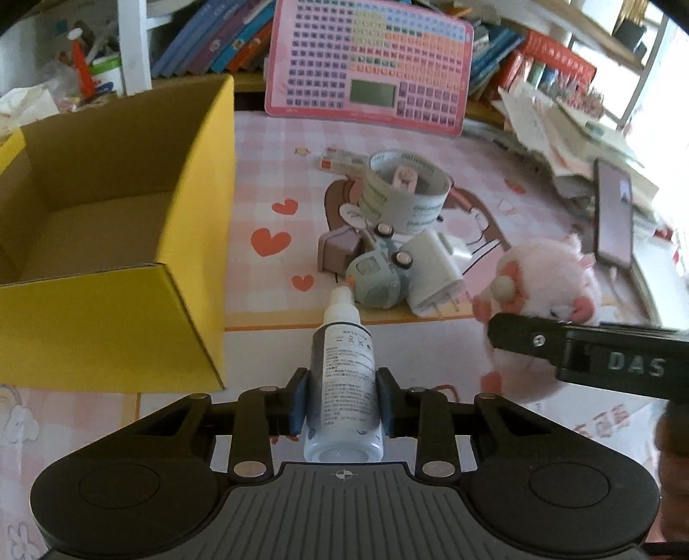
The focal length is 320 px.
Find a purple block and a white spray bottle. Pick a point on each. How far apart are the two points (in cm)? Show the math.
Purple block: at (338, 250), depth ≈ 23.2 cm
White spray bottle: at (345, 379), depth ≈ 12.8 cm
Gap across the image ≈ 6.8 cm
Depth gap = 23.2 − 12.8 = 10.4 cm
Total distance = √(gap across the image² + depth gap²) = √(6.8² + 10.4²) = 12.4 cm
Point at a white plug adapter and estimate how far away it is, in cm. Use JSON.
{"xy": [435, 272], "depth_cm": 22.2}
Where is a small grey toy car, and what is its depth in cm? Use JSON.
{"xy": [379, 276], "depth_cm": 21.5}
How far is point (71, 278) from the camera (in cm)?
8.4
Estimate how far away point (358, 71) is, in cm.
39.6
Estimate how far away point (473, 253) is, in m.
0.302
